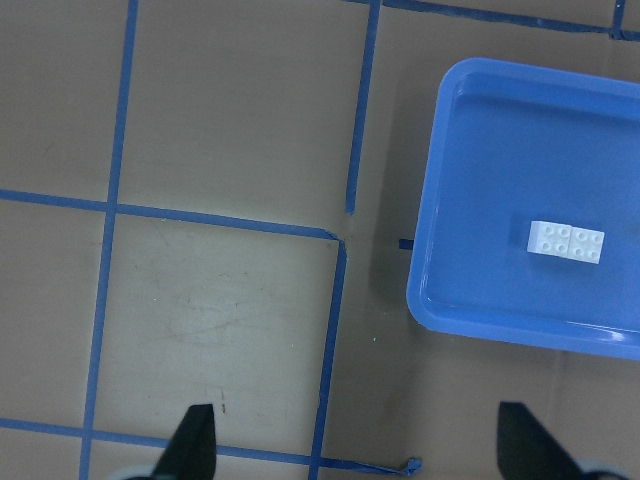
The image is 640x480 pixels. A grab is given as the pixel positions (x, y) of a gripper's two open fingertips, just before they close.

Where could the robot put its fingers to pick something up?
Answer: [[556, 267], [565, 214]]

